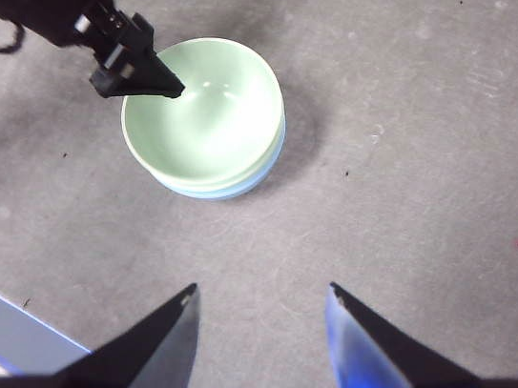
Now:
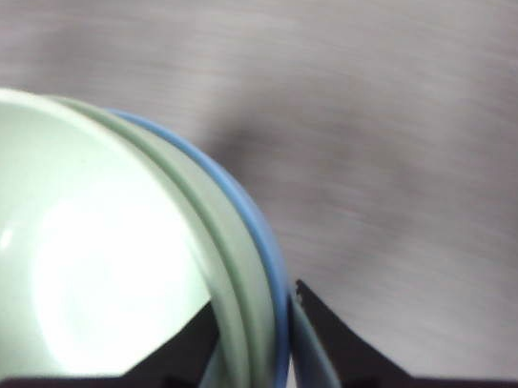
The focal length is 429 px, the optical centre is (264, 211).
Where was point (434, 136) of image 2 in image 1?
[434, 111]
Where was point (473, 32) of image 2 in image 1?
[464, 67]
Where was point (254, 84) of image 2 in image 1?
[341, 66]
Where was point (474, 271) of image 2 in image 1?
[441, 176]
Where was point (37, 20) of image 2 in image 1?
[215, 4]
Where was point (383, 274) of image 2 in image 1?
[393, 170]
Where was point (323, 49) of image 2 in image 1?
[384, 57]
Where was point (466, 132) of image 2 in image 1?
[450, 112]
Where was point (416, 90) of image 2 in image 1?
[429, 87]
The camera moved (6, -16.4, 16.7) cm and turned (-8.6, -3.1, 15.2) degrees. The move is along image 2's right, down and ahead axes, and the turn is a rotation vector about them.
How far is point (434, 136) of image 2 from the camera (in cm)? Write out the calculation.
Same point in image 1: (434, 111)
Lens distortion: small
With the camera's turn undone = (434, 111) rotated by (8.6, 3.1, -15.2) degrees = (428, -11)
Shift in y = -11 - 136 = -147 px
Pixels from centre = -11 - 211 = -222 px
Depth = (focal length * move down - pixels from centre * move ahead) / shift = (429 * (-16.4) - (-222) * 16.7) / (-147) = (-7035.6 - (-3707.4)) / (-147) = -3328.2 / (-147) = 22.6 cm
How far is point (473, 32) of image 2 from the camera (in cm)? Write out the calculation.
Same point in image 1: (464, 67)
Lens distortion: small
With the camera's turn undone = (464, 67) rotated by (8.6, 3.1, -15.2) degrees = (450, -71)
Shift in y = -71 - 32 = -103 px
Pixels from centre = -71 - 211 = -282 px
Depth = (focal length * move down - pixels from centre * move ahead) / shift = (429 * (-16.4) - (-282) * 16.7) / (-103) = (-7035.6 - (-4709.4)) / (-103) = -2326.2 / (-103) = 22.6 cm
